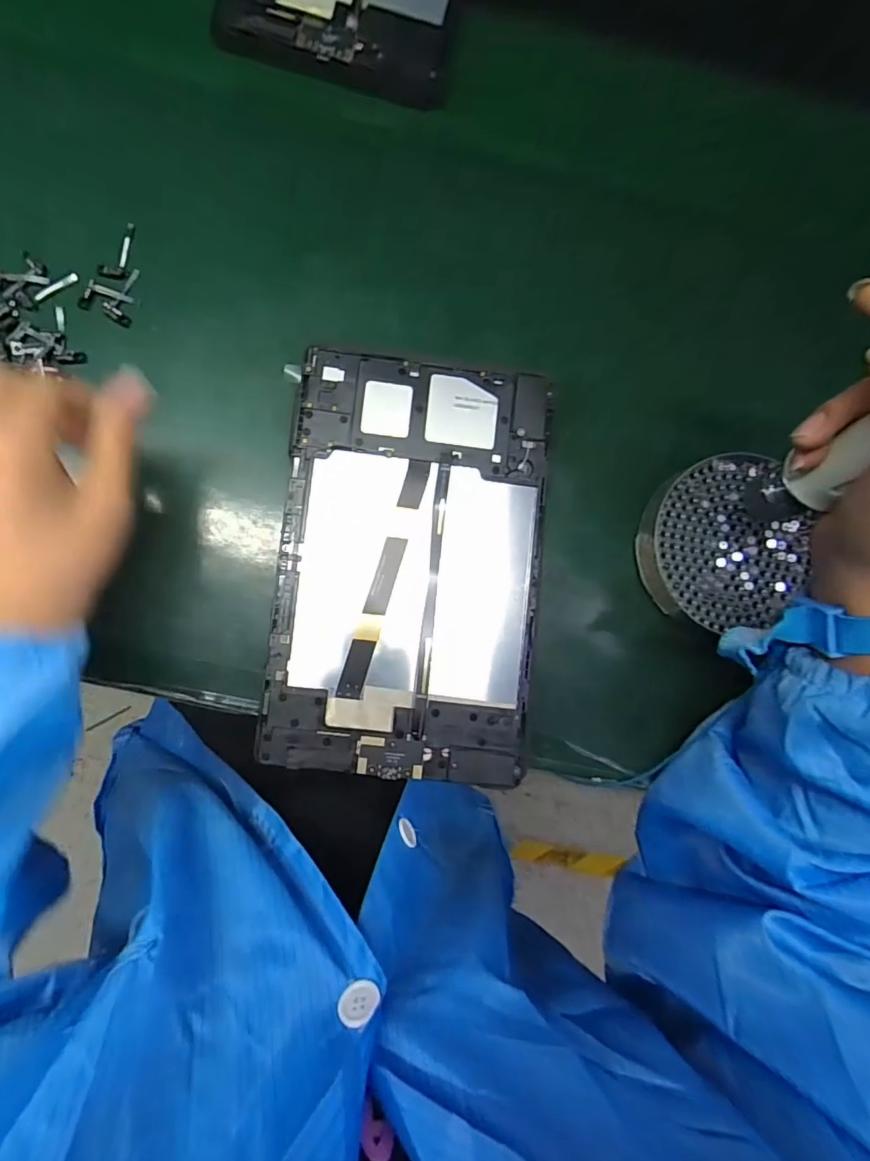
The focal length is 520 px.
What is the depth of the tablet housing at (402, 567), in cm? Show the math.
Edges: (429, 362), (382, 778)
Actual size: about 24.3 cm
Size in the image = sqrt((429 - 382)^2 + (778 - 362)^2) = 419 px
Distance from the camera = focal length * actual size / size in the image = 520 * 24.3 / 419 = 30.2 cm
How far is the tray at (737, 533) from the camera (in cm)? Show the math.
Edges: (634, 541), (810, 541)
Actual size: about 11.3 cm
Size in the image = 810 - 634 = 176 px
Distance from the camera = focal length * actual size / size in the image = 520 * 11.3 / 176 = 33.4 cm
